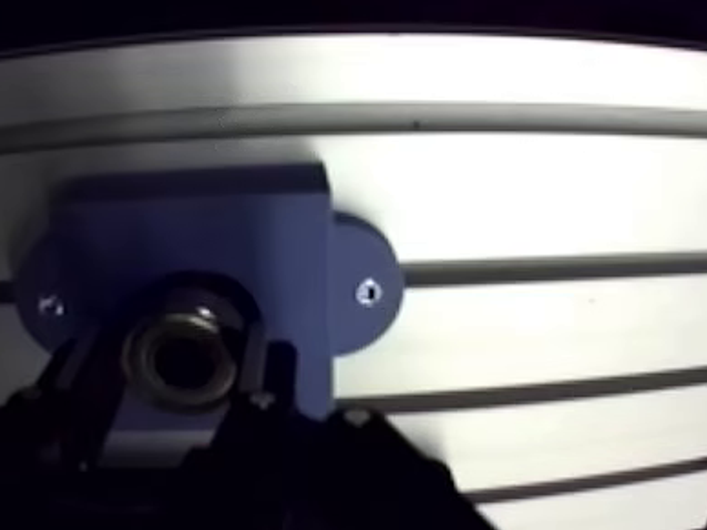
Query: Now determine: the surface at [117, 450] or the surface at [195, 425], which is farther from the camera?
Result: the surface at [117, 450]
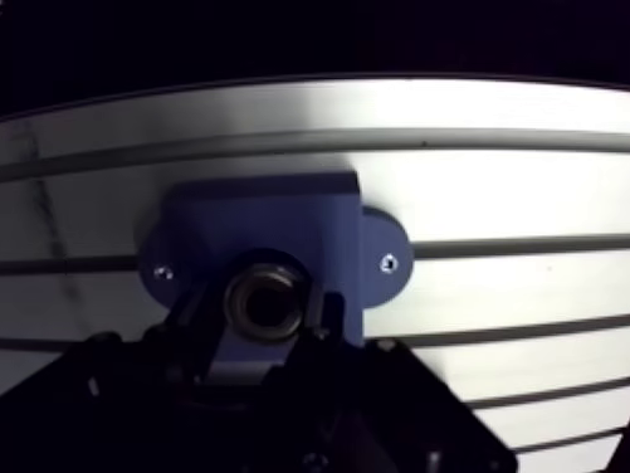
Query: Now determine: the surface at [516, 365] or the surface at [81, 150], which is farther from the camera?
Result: the surface at [516, 365]
